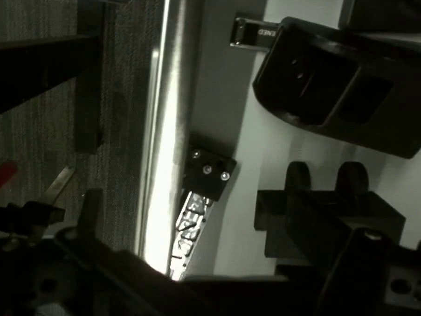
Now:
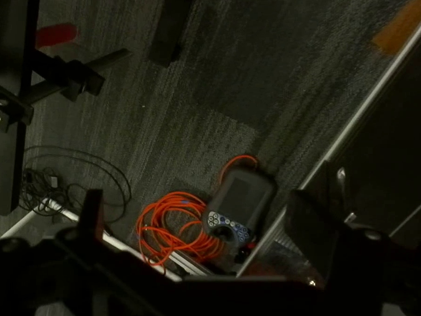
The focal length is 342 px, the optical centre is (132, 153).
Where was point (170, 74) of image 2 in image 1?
[100, 158]
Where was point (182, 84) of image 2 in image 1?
[113, 164]
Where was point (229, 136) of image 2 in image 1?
hidden
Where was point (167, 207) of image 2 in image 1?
hidden
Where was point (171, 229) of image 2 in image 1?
hidden
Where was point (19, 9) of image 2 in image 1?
out of view
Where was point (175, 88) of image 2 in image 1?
[109, 169]
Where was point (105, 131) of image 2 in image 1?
hidden
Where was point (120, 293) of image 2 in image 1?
on the gripper
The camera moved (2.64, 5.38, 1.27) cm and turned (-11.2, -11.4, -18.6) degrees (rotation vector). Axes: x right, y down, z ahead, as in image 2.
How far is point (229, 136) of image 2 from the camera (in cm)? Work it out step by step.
Same point in image 1: hidden, so can't triangulate
Depth ~ 110.1 cm
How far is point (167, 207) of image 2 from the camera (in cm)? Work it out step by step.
Same point in image 1: hidden, so can't triangulate
Depth ~ 130.9 cm
